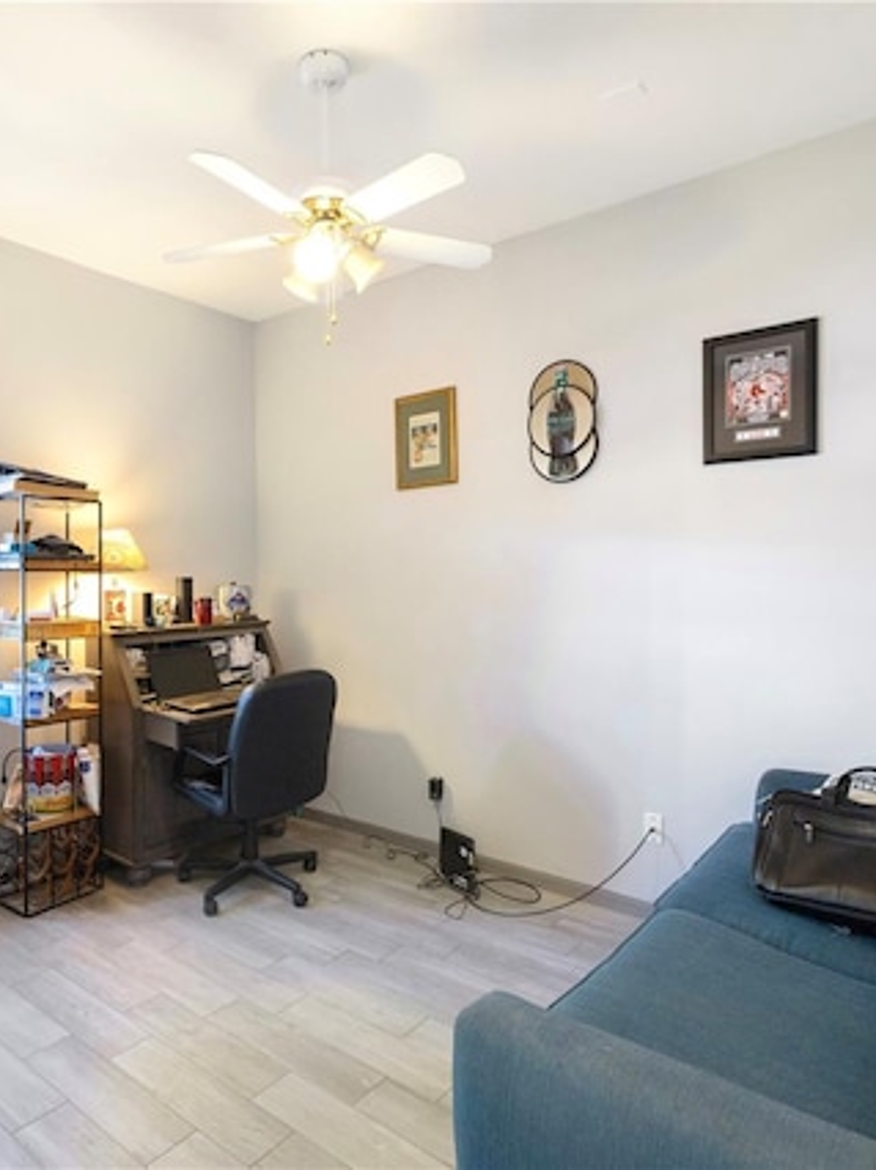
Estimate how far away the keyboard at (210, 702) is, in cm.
343.8
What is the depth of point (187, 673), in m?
3.600
